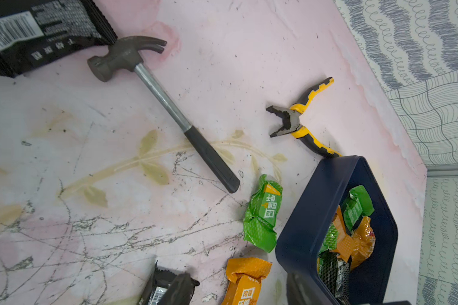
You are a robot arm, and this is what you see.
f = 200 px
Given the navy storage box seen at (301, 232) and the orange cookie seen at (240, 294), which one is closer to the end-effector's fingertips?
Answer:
orange cookie
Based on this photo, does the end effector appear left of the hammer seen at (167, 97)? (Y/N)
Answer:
N.
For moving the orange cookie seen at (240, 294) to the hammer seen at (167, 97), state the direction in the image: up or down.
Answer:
up
